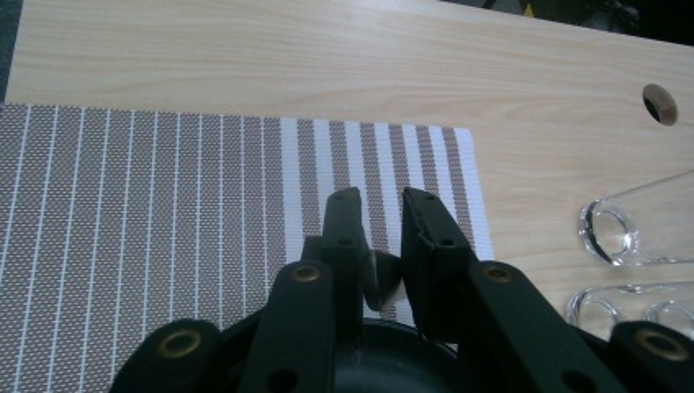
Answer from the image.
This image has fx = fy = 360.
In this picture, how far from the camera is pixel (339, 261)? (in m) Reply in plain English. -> Measured from the camera, pixel (339, 261) is 0.080 metres away.
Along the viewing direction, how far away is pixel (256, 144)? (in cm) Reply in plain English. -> The depth of pixel (256, 144) is 23.1 centimetres.
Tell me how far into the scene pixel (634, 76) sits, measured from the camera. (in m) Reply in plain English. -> Pixel (634, 76) has a depth from the camera of 0.373 metres.
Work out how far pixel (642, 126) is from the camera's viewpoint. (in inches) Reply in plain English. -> Relative to the camera, pixel (642, 126) sits at a depth of 13.9 inches.
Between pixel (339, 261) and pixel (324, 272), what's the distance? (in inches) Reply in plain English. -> A straight line from pixel (339, 261) to pixel (324, 272) would be 0.3 inches long.
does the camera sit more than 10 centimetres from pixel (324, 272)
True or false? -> false
